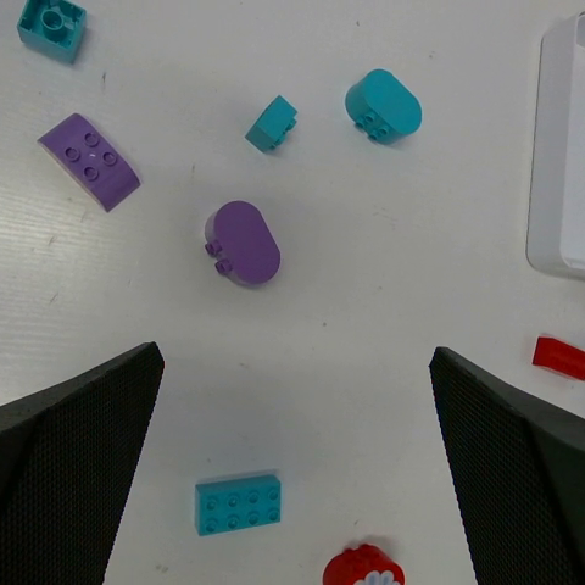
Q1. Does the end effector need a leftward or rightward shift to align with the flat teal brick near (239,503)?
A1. left

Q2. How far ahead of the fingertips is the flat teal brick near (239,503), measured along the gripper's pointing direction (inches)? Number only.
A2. 0.9

